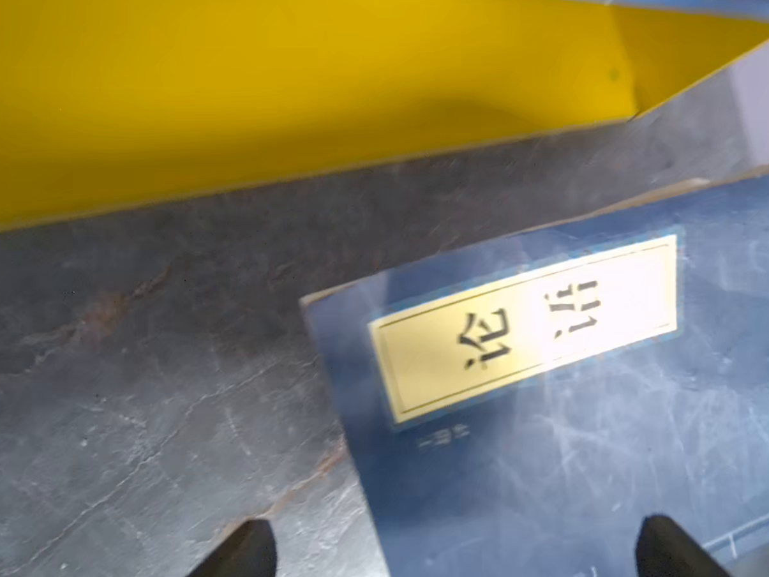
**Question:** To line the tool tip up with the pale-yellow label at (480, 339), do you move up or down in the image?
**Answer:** Up

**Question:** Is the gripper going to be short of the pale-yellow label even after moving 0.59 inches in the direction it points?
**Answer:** Yes

